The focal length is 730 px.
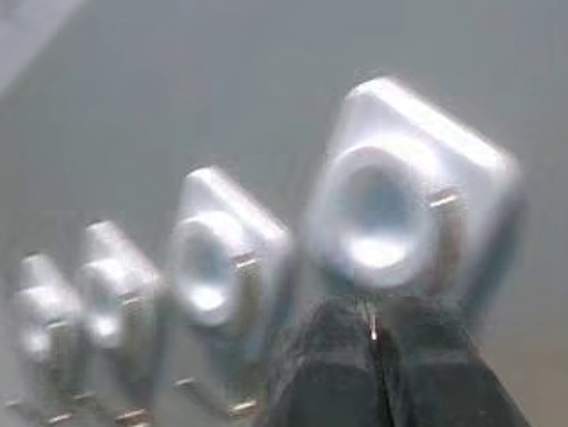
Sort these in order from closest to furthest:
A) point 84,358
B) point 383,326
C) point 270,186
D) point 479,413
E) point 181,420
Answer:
point 479,413, point 383,326, point 270,186, point 181,420, point 84,358

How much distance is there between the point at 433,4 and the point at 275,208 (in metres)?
0.063

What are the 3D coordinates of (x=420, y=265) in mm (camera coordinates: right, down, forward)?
(27, 10, 141)

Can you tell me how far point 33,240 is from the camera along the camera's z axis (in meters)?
0.297

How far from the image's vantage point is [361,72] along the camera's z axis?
148 mm

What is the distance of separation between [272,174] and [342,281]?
0.033m

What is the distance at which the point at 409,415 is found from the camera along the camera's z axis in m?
0.069

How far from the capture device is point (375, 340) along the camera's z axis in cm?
8.4

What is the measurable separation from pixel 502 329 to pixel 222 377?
0.319 feet

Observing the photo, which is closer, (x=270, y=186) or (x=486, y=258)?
(x=486, y=258)

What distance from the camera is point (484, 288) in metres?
0.131

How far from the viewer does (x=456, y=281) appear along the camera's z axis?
0.135 m

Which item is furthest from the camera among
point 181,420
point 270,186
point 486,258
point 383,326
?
point 181,420

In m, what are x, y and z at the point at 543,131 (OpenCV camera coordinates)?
(0.043, -0.014, 0.119)

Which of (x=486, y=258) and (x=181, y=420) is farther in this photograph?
(x=181, y=420)

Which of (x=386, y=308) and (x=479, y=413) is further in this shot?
(x=386, y=308)

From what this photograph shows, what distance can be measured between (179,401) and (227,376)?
31 millimetres

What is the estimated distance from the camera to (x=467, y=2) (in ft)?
0.422

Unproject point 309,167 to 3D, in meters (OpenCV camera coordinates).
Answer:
(0.006, -0.010, 0.163)

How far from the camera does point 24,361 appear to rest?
0.326m

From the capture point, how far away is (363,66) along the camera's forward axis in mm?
148

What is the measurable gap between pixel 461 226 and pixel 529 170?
1.7 cm

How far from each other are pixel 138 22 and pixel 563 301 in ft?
0.484
